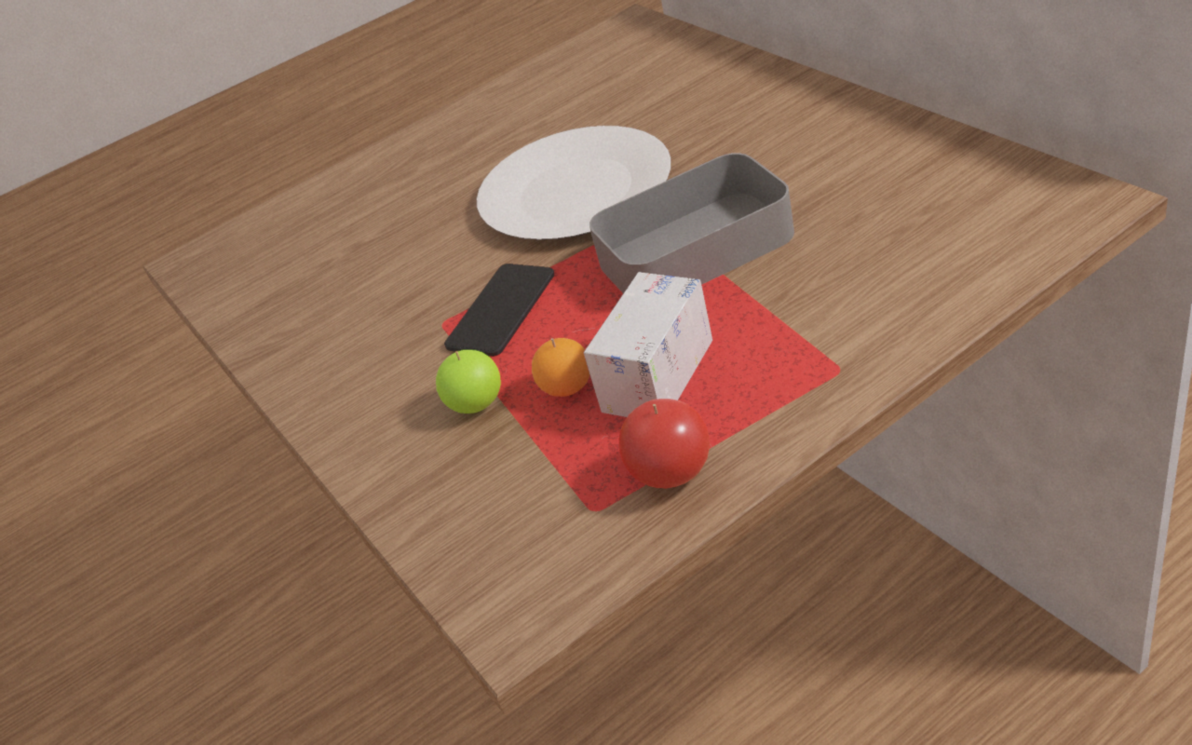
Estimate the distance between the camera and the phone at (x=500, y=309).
~1.32 meters.

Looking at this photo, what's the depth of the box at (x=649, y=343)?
~1.10 meters.

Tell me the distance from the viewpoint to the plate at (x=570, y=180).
~1.50 meters.

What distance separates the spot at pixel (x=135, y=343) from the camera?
~3.15 meters.

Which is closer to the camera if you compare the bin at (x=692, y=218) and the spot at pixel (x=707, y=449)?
The spot at pixel (x=707, y=449).

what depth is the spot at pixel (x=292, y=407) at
~1.28 meters.

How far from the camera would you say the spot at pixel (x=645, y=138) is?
~1.51 meters.

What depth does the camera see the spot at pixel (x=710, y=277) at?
~1.29 meters.

